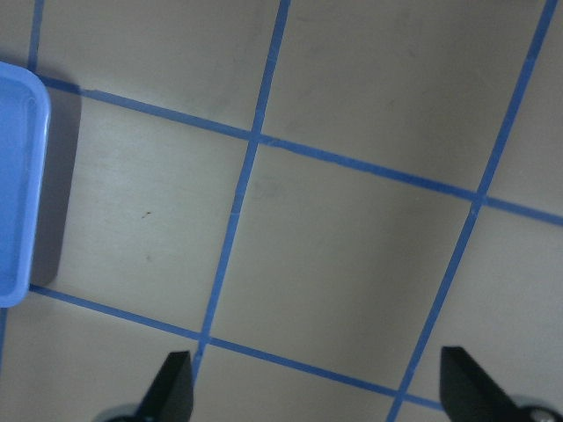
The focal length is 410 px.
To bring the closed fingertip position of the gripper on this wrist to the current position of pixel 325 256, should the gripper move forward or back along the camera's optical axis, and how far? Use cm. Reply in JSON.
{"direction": "forward", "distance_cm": 28.7}

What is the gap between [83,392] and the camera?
1.698ft

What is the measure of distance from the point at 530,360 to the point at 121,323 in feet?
1.547

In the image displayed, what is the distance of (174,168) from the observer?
0.439m

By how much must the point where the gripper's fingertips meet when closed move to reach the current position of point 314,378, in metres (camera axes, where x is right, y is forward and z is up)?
(0.025, 0.324, -0.140)

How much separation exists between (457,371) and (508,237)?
346 millimetres

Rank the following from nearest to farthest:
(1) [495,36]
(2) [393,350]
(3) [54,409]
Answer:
1. (1) [495,36]
2. (2) [393,350]
3. (3) [54,409]

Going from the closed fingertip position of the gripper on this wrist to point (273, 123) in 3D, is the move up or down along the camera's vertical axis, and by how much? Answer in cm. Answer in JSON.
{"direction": "up", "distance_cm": 14.7}

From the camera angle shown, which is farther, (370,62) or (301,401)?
(301,401)

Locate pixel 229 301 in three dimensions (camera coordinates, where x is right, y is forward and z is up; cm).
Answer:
(-6.2, 47.0, -10.4)

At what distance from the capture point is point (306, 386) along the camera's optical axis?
0.487 meters

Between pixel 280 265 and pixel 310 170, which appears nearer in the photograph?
pixel 310 170

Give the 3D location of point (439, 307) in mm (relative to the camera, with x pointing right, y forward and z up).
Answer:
(171, 449, -106)

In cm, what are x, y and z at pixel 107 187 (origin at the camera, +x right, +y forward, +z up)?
(-19.3, 45.1, 2.6)

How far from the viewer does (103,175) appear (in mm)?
448

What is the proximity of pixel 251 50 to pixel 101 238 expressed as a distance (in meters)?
0.266

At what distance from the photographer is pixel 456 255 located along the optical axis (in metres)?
0.434

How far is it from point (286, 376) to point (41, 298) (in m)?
0.308

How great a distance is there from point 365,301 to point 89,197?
0.329m

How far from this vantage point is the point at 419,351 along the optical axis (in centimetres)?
46.4

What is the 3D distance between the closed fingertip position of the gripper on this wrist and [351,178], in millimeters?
287

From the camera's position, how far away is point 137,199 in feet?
1.480

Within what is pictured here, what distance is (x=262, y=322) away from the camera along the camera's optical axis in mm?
473

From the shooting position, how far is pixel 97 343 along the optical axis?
1.636 ft

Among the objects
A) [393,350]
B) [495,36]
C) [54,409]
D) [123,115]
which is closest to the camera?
[495,36]

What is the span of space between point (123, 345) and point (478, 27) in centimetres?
51.8

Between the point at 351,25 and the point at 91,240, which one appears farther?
the point at 91,240
